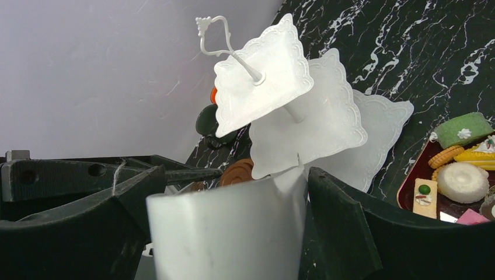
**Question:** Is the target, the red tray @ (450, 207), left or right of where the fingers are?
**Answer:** right

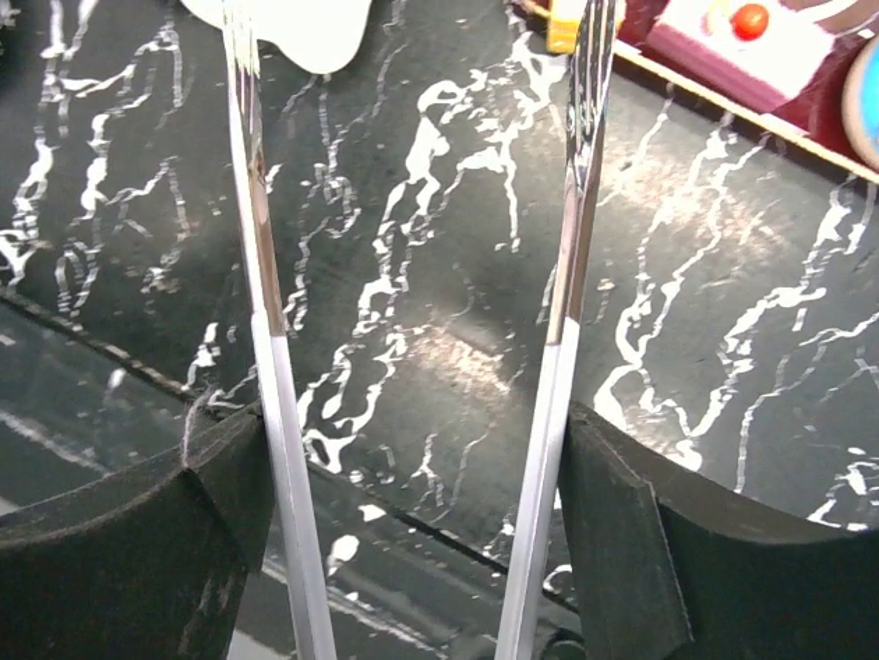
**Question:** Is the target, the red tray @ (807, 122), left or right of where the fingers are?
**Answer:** right

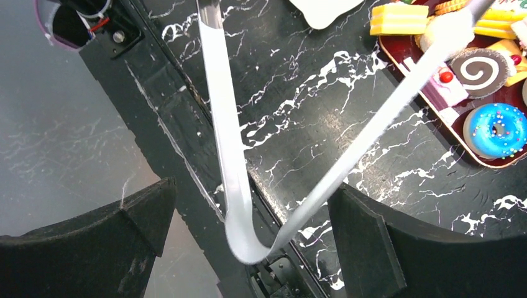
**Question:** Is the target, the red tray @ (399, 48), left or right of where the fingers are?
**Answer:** right

